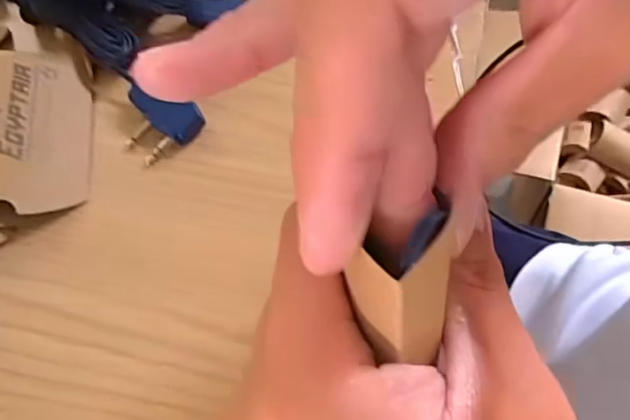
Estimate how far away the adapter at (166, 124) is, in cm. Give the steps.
Edges: (147, 95), (147, 166)
Actual size ≈ 3.0 cm
Apparent size = 166 − 95 = 71 px
Focal length ≈ 550 px
Depth = focal length × actual size / apparent size = 550 × 3.0 / 71 = 23.2 cm
